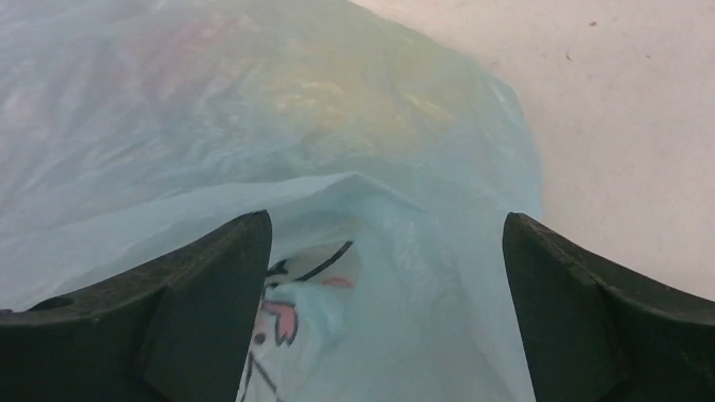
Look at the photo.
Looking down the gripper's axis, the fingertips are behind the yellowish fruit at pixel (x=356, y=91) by 5.6 inches.
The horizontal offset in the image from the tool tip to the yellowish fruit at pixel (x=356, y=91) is 0.8 inches left.
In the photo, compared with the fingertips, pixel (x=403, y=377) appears lower.
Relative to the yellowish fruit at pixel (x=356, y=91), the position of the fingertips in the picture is lower.
